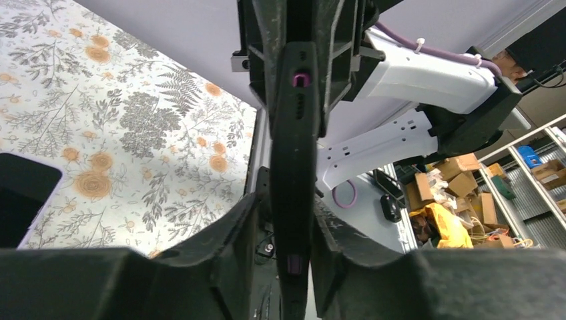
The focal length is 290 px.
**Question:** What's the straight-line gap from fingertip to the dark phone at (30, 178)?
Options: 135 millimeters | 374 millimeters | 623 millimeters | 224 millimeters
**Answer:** 374 millimeters

